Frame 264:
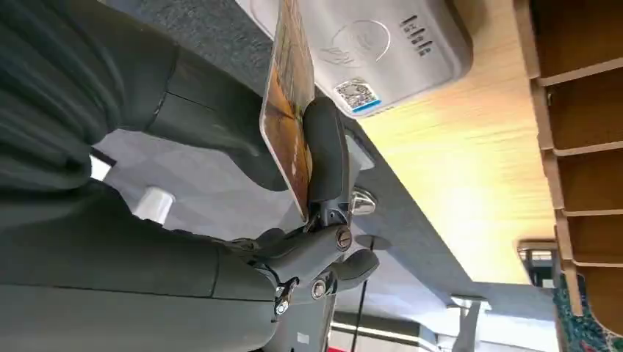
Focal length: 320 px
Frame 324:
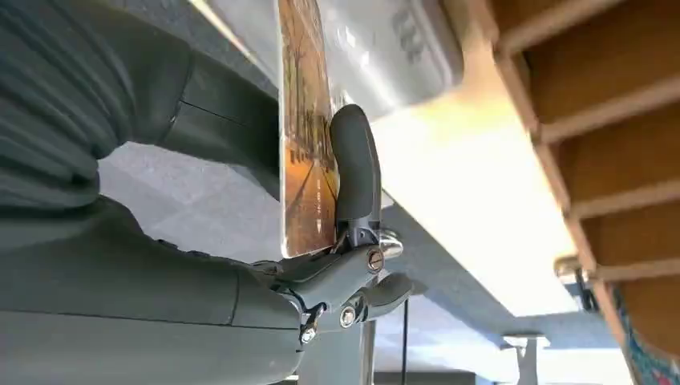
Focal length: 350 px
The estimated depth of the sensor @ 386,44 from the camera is 6.1 in.
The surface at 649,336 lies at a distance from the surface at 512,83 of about 4.0 in.
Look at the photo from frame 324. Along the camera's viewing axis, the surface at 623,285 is 4.9 in out.
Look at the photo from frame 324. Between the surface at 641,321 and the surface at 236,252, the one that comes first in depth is the surface at 641,321.
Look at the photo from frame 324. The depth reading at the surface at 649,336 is 4.5 in.
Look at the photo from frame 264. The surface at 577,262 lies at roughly 5.0 in from the camera.
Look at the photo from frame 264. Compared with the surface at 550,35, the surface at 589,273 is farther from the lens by 1.6 in.
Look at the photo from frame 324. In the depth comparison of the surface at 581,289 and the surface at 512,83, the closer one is the surface at 512,83.
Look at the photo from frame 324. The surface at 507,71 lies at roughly 3.3 in from the camera.
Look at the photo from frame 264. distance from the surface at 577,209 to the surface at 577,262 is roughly 1.1 in
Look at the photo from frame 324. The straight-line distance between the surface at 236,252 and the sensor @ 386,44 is 93.9 in.
